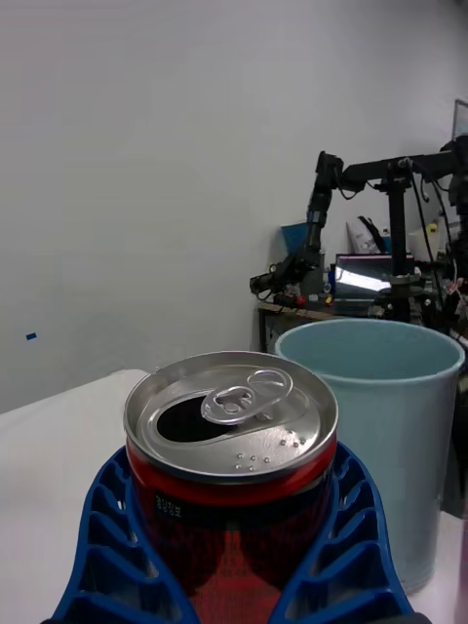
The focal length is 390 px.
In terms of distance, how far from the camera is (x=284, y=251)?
6.751ft

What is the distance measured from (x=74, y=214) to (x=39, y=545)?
42.77 inches

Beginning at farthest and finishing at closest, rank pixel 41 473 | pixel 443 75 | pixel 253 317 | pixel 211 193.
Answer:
1. pixel 443 75
2. pixel 253 317
3. pixel 211 193
4. pixel 41 473

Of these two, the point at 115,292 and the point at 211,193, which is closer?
the point at 115,292

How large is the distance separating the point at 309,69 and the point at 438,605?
229.0cm

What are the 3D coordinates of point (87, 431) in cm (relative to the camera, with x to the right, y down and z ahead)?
(-24.5, 19.9, 65.2)

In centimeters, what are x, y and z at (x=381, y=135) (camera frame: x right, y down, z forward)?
(103.8, -123.5, 260.1)

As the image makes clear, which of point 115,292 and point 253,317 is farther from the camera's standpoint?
point 253,317

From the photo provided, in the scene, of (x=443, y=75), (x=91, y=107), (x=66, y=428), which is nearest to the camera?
(x=66, y=428)

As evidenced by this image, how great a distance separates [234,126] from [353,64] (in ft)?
3.682

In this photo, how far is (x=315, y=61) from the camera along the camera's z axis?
2.023m

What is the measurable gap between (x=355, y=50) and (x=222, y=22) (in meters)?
1.088

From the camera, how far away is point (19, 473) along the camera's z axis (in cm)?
55.1

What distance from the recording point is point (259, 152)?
183.4 centimetres

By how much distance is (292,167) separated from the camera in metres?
2.013

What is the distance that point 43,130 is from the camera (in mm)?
1175

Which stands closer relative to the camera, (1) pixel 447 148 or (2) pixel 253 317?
(1) pixel 447 148

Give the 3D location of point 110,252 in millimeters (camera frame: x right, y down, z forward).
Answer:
(-433, -228, 1385)

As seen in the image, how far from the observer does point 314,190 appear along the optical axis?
84.6 cm

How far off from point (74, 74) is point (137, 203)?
44.4 cm

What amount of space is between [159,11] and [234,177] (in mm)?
668

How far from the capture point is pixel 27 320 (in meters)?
1.222

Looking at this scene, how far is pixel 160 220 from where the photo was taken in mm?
1511
